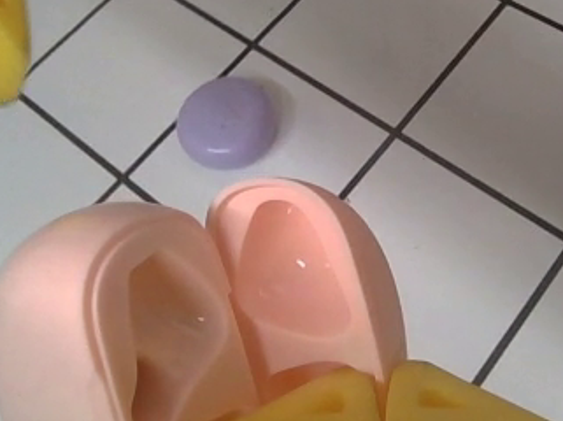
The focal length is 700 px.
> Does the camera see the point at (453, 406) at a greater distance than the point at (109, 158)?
No.
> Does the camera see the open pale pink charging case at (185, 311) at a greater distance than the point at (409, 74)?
No.
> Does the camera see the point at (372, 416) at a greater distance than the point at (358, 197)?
No.
